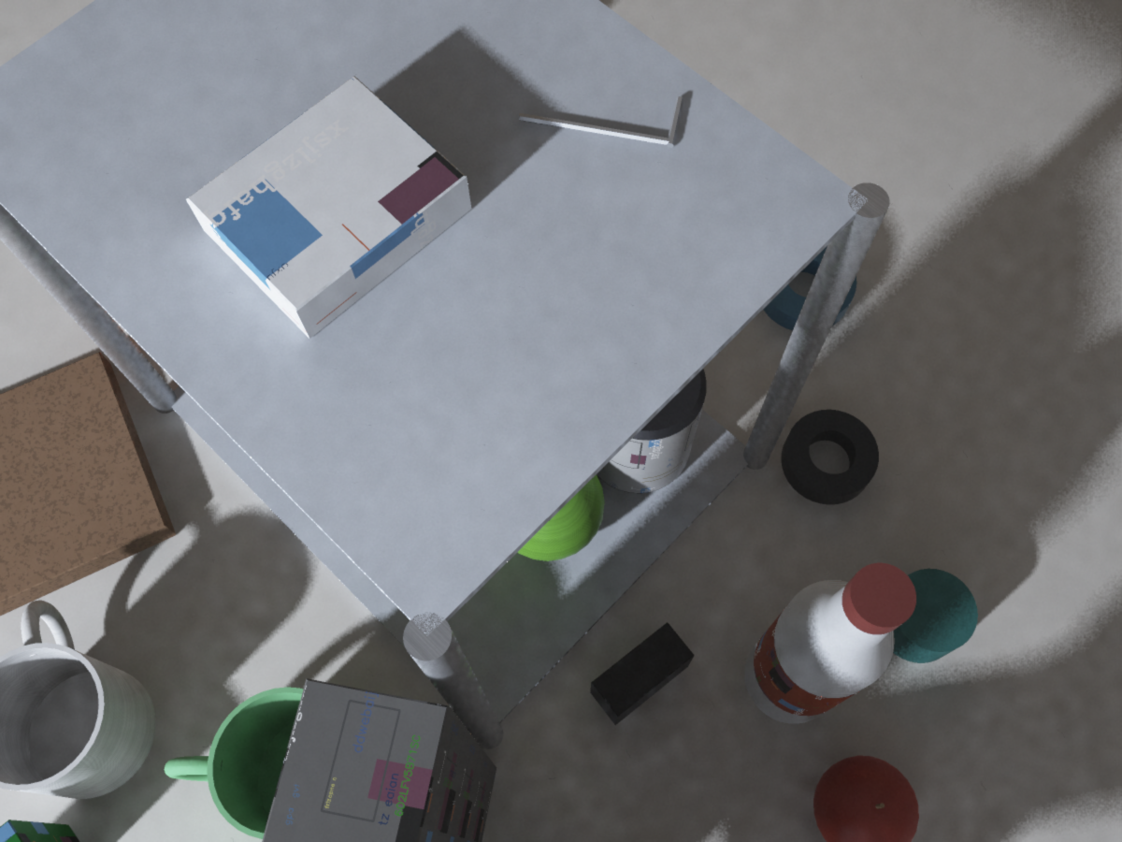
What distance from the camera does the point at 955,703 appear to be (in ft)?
2.32

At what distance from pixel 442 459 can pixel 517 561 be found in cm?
31.9

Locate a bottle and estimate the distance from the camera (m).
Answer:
[828, 644], 0.550 m

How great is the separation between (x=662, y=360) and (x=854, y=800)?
33.4 centimetres

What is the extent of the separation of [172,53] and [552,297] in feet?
0.72

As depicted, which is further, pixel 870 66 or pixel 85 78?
pixel 870 66

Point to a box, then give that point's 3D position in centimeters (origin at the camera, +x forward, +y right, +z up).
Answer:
(640, 673), at (67.2, 4.9, -15.5)

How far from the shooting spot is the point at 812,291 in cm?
54.4

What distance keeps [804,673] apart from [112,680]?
406 mm

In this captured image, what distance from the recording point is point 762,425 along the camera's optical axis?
700 millimetres

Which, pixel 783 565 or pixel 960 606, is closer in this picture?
pixel 960 606

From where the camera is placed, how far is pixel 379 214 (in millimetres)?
444

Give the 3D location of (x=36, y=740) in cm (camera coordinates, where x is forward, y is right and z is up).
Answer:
(70.0, -33.5, -20.4)

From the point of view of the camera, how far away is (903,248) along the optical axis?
2.737 ft

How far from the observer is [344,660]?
28.38 inches

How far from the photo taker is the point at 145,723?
0.69 meters

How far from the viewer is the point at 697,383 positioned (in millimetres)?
667

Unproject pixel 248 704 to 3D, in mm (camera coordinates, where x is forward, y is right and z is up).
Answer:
(615, -176, -160)

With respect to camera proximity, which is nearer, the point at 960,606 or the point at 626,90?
the point at 626,90
